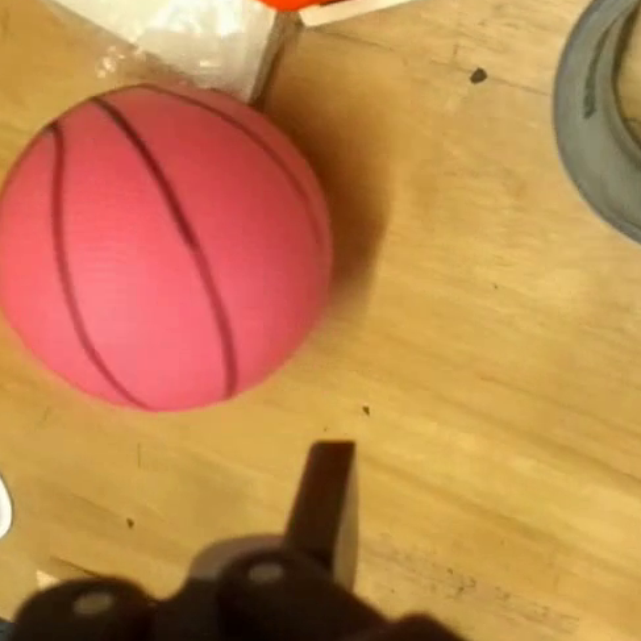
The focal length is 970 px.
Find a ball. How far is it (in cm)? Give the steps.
Location: (159, 217)
Endpoints: (146, 410), (176, 90)
Span in the image = √((176 - 146)² + (410 - 90)²) = 321 px
Real span ≈ 11.0 cm
Distance = focal length × real span / span in the image = 970 × 11.0 / 321 = 33.2 cm
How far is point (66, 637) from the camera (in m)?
0.10
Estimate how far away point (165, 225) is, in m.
0.30
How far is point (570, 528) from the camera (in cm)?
42.4
